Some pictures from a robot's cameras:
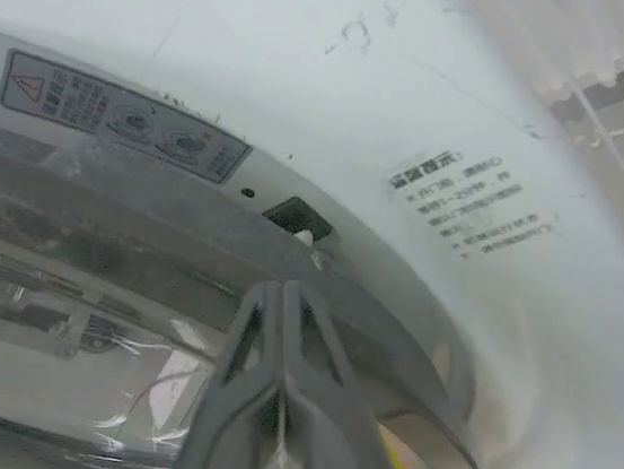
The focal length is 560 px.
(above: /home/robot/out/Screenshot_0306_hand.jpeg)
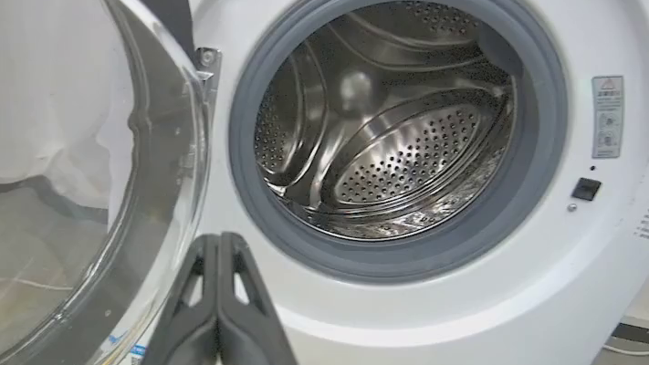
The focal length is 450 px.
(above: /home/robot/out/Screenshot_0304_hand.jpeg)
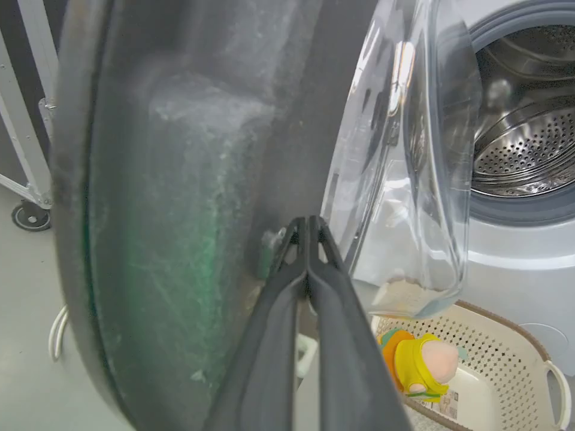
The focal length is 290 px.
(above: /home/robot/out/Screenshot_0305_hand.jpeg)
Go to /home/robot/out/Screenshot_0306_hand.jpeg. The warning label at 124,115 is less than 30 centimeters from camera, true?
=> yes
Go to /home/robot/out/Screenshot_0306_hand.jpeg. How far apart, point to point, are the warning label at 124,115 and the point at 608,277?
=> Around 15.4 centimeters.
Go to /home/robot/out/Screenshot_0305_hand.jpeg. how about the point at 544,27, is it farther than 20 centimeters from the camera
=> yes
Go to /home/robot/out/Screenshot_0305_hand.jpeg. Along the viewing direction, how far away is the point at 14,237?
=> Depth: 89.5 centimeters.
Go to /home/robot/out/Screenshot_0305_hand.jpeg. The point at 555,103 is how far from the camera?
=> Roughly 62.7 centimeters.
